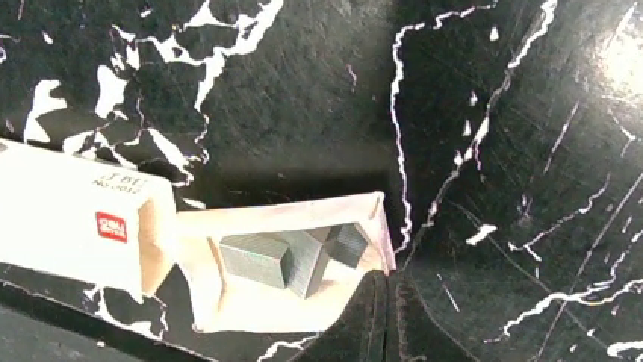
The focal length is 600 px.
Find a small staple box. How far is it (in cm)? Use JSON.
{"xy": [93, 221], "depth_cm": 14.7}
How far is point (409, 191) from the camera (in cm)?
14.9
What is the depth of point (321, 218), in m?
0.140
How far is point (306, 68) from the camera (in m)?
0.134
